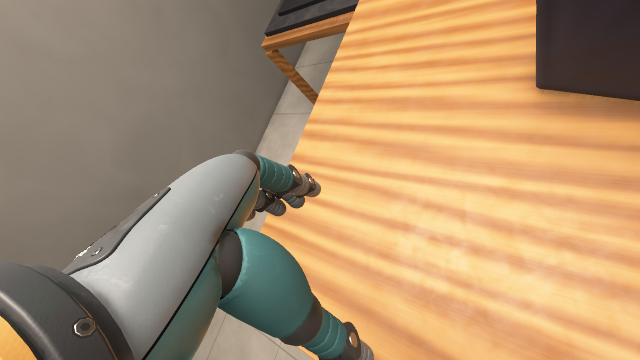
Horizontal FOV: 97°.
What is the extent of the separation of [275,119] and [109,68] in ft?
3.478

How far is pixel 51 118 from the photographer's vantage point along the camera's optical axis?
1.301 meters

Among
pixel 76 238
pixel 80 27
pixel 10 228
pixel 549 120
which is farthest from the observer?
pixel 76 238

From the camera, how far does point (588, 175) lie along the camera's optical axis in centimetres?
37.6

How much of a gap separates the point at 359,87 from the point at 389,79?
77 mm

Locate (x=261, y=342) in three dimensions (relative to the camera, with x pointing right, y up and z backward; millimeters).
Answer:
(-300, -832, -1452)

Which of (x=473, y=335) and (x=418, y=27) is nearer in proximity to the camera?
(x=473, y=335)

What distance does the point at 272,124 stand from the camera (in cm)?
220.4

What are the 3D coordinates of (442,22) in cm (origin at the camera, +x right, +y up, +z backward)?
(27.2, 35.0, -63.0)

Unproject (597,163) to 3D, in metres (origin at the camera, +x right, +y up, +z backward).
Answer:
(0.368, 0.022, -0.376)

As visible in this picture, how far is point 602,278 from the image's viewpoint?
0.330 metres

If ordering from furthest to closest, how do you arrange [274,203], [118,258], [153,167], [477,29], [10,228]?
[153,167] → [10,228] → [477,29] → [274,203] → [118,258]

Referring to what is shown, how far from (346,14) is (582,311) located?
1.104m

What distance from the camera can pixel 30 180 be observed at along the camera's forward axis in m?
1.277

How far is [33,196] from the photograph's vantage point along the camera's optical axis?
1.291m

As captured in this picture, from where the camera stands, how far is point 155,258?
0.074 m

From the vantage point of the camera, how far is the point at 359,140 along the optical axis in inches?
24.62

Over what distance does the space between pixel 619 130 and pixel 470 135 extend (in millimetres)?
179

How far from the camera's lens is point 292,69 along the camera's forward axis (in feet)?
4.952

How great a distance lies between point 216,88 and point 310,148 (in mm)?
1443

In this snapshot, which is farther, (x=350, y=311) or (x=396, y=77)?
(x=396, y=77)

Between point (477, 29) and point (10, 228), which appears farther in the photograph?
point (10, 228)

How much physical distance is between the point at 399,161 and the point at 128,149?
61.58 inches
